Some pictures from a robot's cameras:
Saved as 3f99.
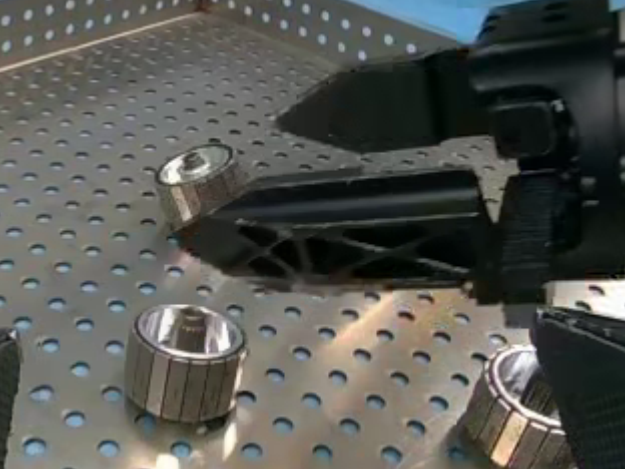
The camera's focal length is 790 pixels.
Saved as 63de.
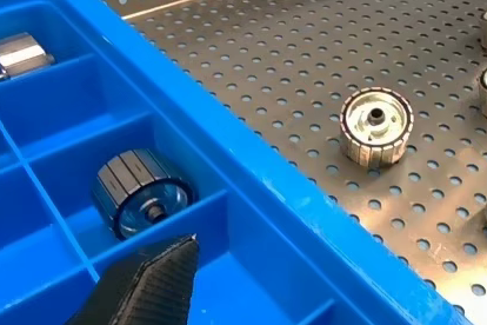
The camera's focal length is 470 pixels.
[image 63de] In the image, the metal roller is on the right.
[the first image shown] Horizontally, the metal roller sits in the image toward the left.
